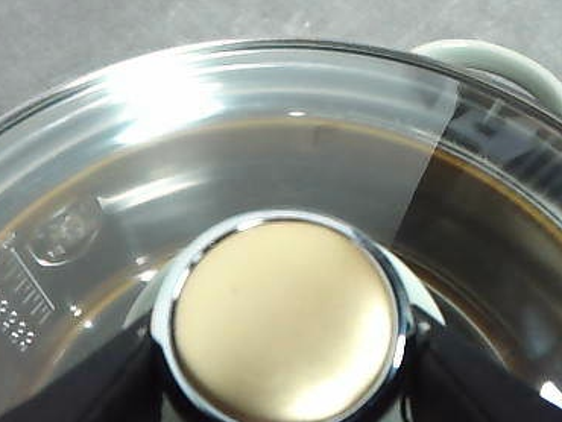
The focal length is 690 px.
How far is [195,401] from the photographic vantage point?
4.05 inches

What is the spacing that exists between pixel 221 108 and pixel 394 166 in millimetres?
60

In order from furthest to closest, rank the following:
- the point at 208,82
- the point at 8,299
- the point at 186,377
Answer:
the point at 208,82 → the point at 8,299 → the point at 186,377

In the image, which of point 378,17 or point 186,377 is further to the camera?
point 378,17

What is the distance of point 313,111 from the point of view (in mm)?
224

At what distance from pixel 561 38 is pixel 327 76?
254 mm

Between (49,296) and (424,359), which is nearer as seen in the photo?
(424,359)

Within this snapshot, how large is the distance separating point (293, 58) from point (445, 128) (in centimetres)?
5.4

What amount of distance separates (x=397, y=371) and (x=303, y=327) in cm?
1.6

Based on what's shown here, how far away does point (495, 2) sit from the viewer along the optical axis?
0.433 m

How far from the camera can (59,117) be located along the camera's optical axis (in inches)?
8.28

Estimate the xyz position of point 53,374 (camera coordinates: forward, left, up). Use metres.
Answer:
(0.205, 0.067, -0.048)

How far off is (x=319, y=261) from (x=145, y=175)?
117 mm

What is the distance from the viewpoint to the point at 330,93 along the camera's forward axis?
0.736ft

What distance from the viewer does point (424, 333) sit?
11.7 centimetres

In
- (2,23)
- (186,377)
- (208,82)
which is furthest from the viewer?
(2,23)

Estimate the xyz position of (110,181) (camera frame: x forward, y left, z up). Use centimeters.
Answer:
(21.5, 5.3, 0.9)

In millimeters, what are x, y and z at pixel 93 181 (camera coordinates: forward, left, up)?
(212, 58, 9)

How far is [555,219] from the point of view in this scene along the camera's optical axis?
0.693 feet

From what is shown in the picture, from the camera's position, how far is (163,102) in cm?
21.8

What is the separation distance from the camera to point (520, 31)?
0.420 metres

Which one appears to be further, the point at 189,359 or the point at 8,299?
the point at 8,299

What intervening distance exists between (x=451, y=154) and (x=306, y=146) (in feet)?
0.155
